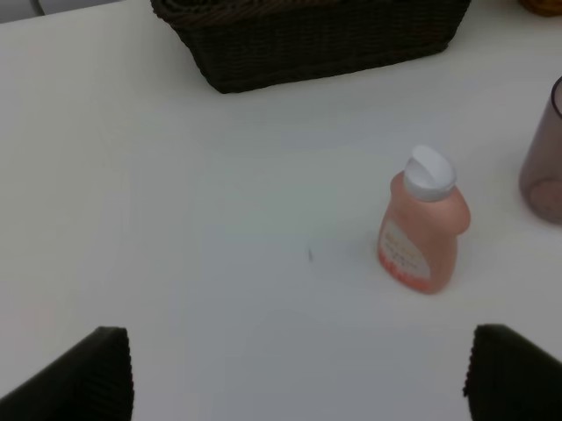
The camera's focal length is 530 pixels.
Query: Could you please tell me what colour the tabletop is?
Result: The tabletop is white.
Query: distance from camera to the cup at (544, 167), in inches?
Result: About 14.3 inches.
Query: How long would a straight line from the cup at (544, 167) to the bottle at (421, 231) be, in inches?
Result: About 4.4 inches.
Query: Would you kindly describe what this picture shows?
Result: A white table holds a small pinkish-orange bottle with a white cap, with a mauve cup at the right edge, a dark woven basket at the back, and two dark gripper tips in the lower corners.
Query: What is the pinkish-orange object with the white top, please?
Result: A small plastic bottle
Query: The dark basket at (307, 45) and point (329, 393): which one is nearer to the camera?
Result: Point (329, 393).
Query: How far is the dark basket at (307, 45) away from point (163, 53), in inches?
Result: About 6.2 inches.
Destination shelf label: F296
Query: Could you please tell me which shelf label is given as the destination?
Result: Shelf F296
